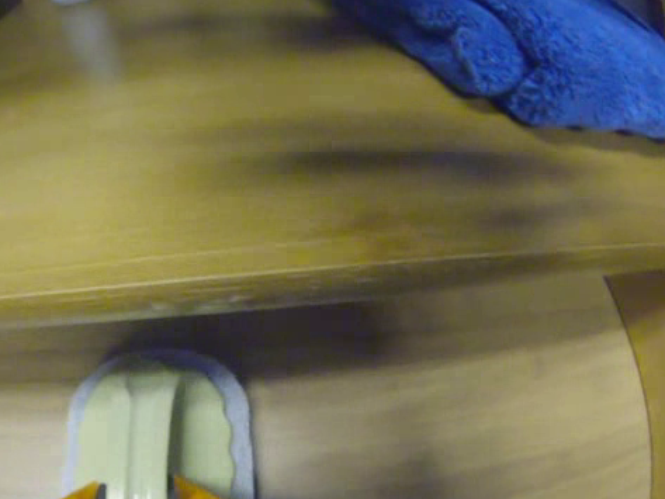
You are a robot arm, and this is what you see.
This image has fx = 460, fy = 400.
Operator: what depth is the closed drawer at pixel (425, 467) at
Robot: 0.186 m.
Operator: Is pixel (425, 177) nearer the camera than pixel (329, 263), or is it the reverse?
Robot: Pixel (329, 263).
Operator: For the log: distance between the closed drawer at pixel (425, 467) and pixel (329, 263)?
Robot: 0.141 m.
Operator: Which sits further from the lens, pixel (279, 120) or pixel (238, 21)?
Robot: Pixel (238, 21).
